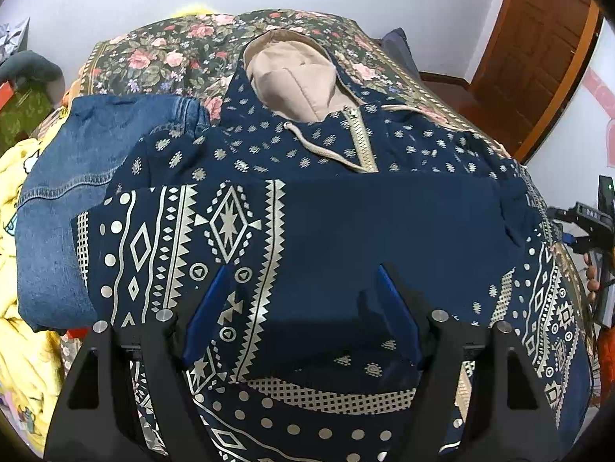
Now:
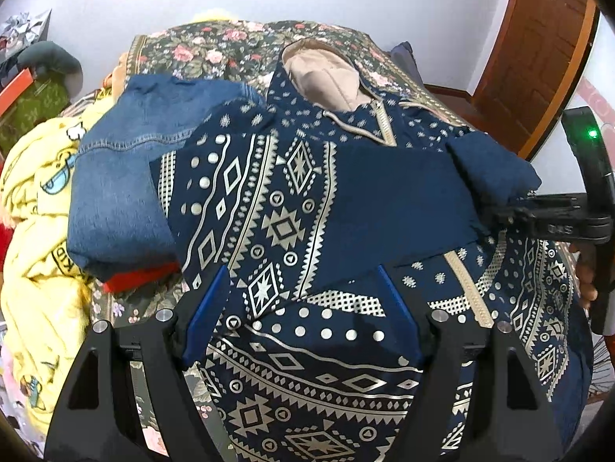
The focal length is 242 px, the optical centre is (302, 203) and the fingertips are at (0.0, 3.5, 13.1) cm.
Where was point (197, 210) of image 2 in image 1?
[108, 293]
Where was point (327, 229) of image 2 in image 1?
[274, 297]
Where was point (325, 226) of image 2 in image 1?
[270, 294]
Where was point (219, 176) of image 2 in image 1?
[126, 249]
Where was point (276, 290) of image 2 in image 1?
[213, 368]
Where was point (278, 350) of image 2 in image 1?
[219, 428]
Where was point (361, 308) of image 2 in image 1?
[307, 403]
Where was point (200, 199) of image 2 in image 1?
[109, 279]
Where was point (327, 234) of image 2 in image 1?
[272, 304]
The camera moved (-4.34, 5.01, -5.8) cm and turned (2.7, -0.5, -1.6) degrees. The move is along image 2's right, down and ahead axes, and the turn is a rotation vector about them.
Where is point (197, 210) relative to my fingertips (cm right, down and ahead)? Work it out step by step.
Match in image 1: (108, 293)
Lens distortion: too large to triangulate
Depth by eye ~ 16.2 cm
Right of the camera ~ -7.5 cm
Down from the camera ~ 0.5 cm
From the fingertips = (right, down, depth) - fingertips = (-7.5, 0.5, 16.2) - (0.0, 3.5, 13.1) = (-7.5, -3.0, 3.1) cm
Would closing now pinch that exact spot? no
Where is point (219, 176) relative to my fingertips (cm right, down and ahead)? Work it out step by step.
Match in image 1: (126, 249)
Lens distortion: too large to triangulate
Depth by eye ~ 17.2 cm
Right of the camera ~ -6.1 cm
Down from the camera ~ -2.1 cm
From the fingertips = (right, down, depth) - fingertips = (-6.1, -2.1, 17.2) - (0.0, 3.5, 13.1) = (-6.1, -5.6, 4.1) cm
Would closing now pinch that exact spot? no
